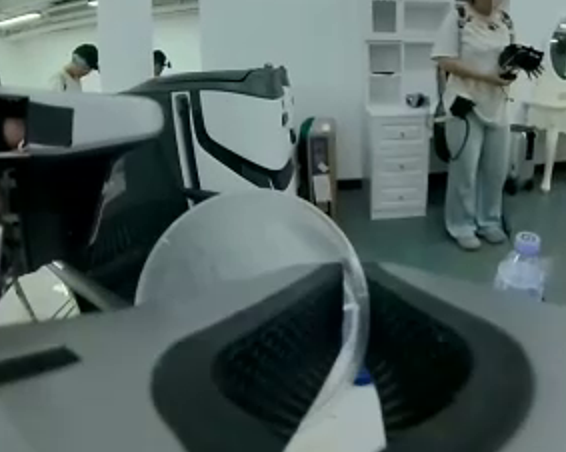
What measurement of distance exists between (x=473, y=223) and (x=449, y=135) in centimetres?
58.6

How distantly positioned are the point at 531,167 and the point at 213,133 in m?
2.372

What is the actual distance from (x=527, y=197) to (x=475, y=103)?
4.105 ft

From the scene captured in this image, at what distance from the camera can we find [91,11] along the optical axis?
3.648 metres

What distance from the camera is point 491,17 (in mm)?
1023

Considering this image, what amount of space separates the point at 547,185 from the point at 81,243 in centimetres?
283.5

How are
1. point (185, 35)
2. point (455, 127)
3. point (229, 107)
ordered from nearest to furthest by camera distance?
point (229, 107) → point (455, 127) → point (185, 35)

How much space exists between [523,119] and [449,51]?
5.031ft

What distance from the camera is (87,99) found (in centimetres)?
14.4

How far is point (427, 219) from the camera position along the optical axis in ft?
6.410

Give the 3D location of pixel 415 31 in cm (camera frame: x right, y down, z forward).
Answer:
(92.9, -136.1, 169.3)

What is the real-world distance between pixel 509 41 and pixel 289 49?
5.145 ft

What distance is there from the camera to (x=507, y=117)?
4.012 ft

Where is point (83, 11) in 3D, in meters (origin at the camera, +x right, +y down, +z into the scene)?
(-3.381, -2.982, 3.668)

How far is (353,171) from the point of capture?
2.462 meters

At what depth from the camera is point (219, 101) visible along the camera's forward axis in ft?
3.335

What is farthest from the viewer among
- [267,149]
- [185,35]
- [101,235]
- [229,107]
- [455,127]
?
[185,35]

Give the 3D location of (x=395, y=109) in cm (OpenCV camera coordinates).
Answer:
(73.9, -75.2, 179.7)

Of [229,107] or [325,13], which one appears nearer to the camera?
[229,107]

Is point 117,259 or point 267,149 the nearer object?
point 117,259

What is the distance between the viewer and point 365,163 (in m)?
2.275

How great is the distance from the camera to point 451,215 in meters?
1.643

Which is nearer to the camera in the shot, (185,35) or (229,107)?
(229,107)
